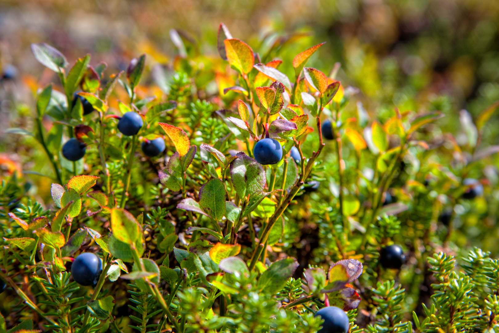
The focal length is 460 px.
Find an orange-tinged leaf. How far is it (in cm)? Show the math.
Pixel: (239, 55)
Edges: (228, 39), (250, 71)
Size in the image = sqrt((250 - 228)**2 + (71 - 39)**2) = 39 px
Physical size ~ 1.1 cm
Depth = focal length * physical size / size in the image = 460 * 1.1 / 39 = 13.0 cm
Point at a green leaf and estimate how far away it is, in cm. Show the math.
Pixel: (247, 175)
Edges: (239, 152), (252, 193)
Size in the image = sqrt((252 - 239)**2 + (193 - 152)**2) = 43 px
Physical size ~ 1.0 cm
Depth = focal length * physical size / size in the image = 460 * 1.0 / 43 = 10.7 cm
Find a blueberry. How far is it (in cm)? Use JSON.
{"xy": [86, 269], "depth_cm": 11.7}
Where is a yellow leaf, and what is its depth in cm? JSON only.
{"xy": [177, 137], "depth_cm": 11.7}
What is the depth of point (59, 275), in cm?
12.2
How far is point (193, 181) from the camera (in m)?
0.144
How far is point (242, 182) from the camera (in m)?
0.111
